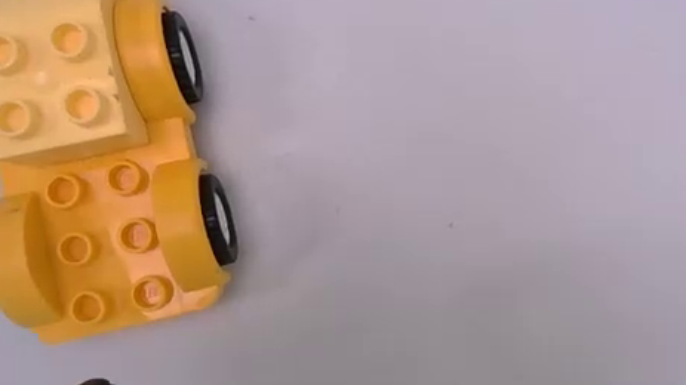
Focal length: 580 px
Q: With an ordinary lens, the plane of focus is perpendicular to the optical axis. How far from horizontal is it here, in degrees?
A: 4
